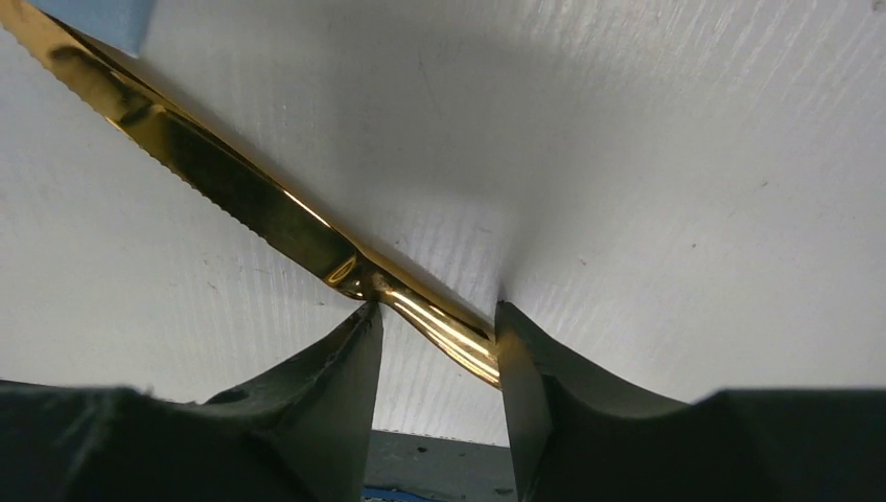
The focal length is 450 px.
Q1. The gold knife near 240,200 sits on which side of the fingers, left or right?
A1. Left

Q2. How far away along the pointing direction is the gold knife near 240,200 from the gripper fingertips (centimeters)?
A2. 1.0 centimeters

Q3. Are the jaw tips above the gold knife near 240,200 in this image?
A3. No

